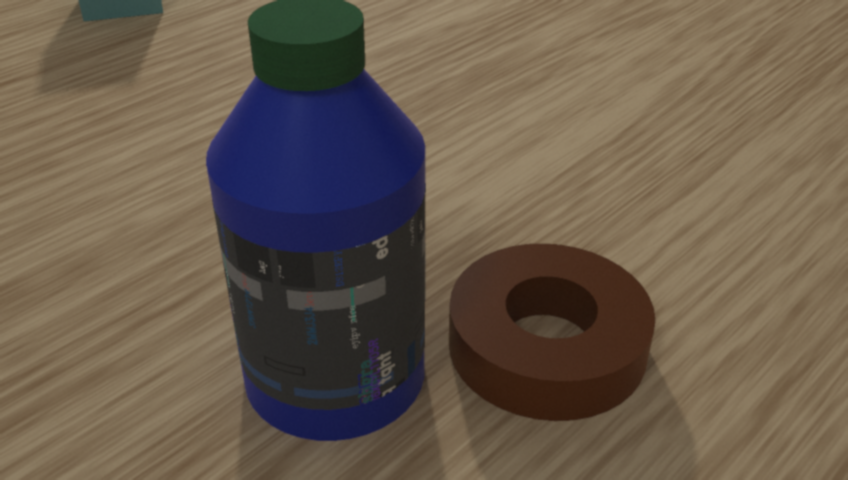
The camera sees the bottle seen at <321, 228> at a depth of 23.5cm.
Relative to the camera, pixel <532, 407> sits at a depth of 29.2cm.
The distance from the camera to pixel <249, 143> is 23.6cm.
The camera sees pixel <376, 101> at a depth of 24.2cm.
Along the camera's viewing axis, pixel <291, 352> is 26.4cm out.
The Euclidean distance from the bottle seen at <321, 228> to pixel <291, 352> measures 4.8cm.
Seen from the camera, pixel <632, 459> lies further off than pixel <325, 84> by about 5.4cm.
